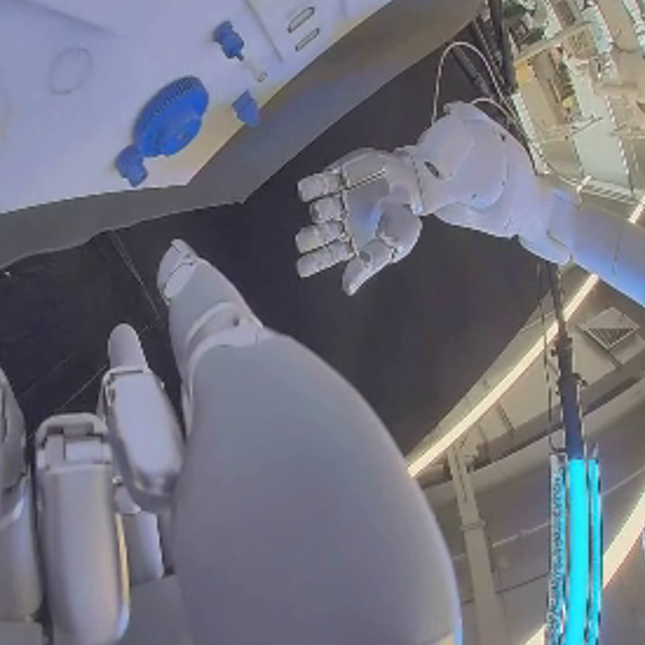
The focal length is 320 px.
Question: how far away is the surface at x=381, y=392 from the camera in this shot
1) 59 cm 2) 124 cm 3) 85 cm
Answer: 2

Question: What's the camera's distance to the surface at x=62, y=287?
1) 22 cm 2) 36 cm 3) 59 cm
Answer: 3

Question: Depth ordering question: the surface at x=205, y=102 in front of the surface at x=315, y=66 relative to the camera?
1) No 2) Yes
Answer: 2

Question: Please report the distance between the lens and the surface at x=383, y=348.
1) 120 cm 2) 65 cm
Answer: 1

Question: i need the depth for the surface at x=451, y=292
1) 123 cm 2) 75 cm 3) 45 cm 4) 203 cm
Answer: 1

